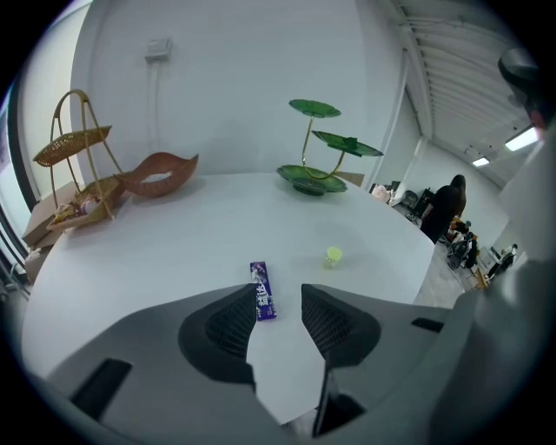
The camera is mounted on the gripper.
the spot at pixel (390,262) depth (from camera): 0.22 m.
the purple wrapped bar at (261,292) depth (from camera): 0.14 m.
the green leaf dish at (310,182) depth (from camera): 0.47 m.
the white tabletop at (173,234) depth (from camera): 0.20 m.
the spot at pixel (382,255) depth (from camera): 0.24 m.
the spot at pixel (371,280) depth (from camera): 0.19 m.
